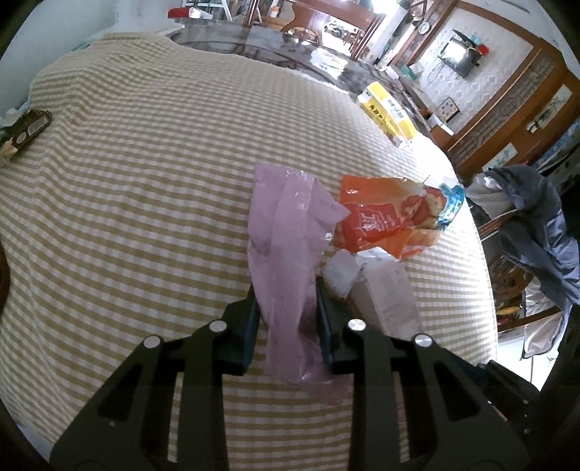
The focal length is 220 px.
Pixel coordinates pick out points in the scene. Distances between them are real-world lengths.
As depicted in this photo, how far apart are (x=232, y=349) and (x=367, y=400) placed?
0.047 m

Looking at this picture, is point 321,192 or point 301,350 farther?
point 321,192

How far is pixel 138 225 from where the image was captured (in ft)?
0.431

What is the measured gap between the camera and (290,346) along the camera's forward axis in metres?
0.082

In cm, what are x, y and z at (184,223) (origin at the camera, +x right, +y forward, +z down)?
(-7.3, 14.5, -0.3)

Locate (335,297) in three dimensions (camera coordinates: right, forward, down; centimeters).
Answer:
(2.1, 9.5, 3.2)

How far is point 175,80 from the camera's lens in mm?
213

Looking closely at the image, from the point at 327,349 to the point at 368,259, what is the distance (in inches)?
2.04

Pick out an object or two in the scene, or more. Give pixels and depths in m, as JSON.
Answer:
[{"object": "purple plastic bag", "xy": [286, 254], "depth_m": 0.095}]

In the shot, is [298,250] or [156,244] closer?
[298,250]

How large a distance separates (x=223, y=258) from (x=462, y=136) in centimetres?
285.6

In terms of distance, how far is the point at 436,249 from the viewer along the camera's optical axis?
22.8cm

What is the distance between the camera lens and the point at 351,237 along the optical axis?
16.9 centimetres

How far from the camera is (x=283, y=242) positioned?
0.098 metres

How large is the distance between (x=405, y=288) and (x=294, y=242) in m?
0.063

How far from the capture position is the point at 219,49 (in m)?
0.296

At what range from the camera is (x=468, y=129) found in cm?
173.5

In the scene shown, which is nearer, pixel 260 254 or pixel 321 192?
pixel 260 254
